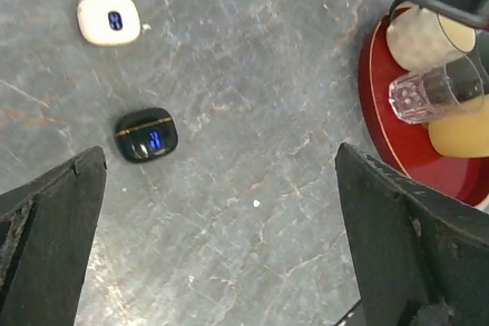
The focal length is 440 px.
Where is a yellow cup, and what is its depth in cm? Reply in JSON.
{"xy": [481, 127], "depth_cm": 54.6}
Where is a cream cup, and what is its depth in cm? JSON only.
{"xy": [426, 38], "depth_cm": 56.8}
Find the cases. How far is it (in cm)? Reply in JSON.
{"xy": [146, 136], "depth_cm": 36.3}
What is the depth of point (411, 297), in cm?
9.1
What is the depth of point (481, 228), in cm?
8.2
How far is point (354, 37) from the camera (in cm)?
59.3
